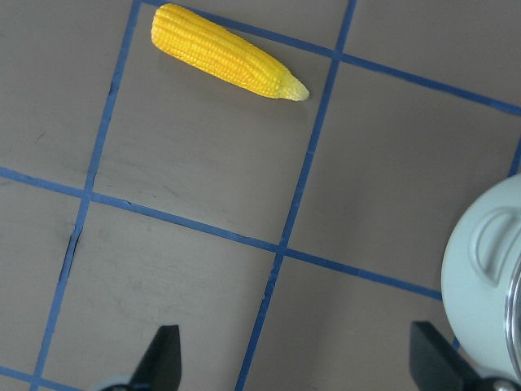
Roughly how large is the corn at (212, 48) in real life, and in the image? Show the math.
Physical size ≈ 18.1 cm
Opposite edges: (153, 20), (308, 94)
Size in the image = √((308 − 153)² + (94 − 20)²) = 172 px
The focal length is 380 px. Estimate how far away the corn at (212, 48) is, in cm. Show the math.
Depth = focal length × physical size ÷ size in the image = 380 × 18.1 ÷ 172 = 40.0 cm
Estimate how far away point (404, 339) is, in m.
0.46
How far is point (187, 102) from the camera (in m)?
0.44
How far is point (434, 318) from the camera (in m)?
0.46
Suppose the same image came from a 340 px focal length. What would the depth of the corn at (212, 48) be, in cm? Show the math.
Depth = focal length × physical size ÷ size in the image = 340 × 18.1 ÷ 172 = 35.8 cm
